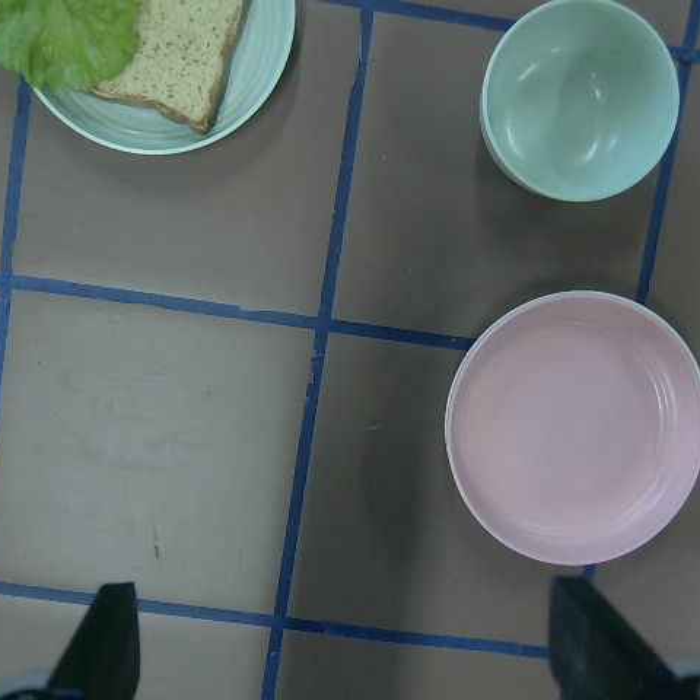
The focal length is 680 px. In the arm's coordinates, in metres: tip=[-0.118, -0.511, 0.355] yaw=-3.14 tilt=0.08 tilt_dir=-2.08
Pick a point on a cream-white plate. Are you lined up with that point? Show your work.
Cream-white plate: pixel (134, 130)
Spot straight below the gripper: (288, 407)
Error right in the picture ~ -0.109 m
Error up in the picture ~ 0.209 m
Picture right, in the arm's axes = (cos(yaw), sin(yaw)) = (cos(-3.14), sin(-3.14)) = (-1.000, -0.002)
Picture up, in the arm's axes = (-sin(yaw), cos(yaw)) = (0.002, -1.000)
Move = error right * picture right + error up * picture up = -0.109 * (-1.000, -0.002) + 0.209 * (0.002, -1.000) = (0.109, -0.209) m
Goal = tip + move = (-0.118, -0.511) + (0.109, -0.209) = (-0.009, -0.720) m
Distance to move = sqrt(0.109**2 + (-0.209)**2) = 0.236 m
Lined up (within 0.02 m)? 0.236 >= 0.02, so no
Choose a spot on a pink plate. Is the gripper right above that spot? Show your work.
Pink plate: pixel (576, 416)
Spot straight below the gripper: (288, 407)
Error right in the picture ~ 0.225 m
Error up in the picture ~ -0.011 m
Picture right, in the arm's axes = (cos(yaw), sin(yaw)) = (cos(-3.14), sin(-3.14)) = (-1.000, -0.002)
Picture up, in the arm's axes = (-sin(yaw), cos(yaw)) = (0.002, -1.000)
Move = error right * picture right + error up * picture up = 0.225 * (-1.000, -0.002) + (-0.011) * (0.002, -1.000) = (-0.225, 0.011) m
Goal = tip + move = (-0.118, -0.511) + (-0.225, 0.011) = (-0.343, -0.500) m
Distance to move = sqrt((-0.225)**2 + 0.011**2) = 0.225 m
Lined up (within 0.02 m)? 0.225 >= 0.02, so no
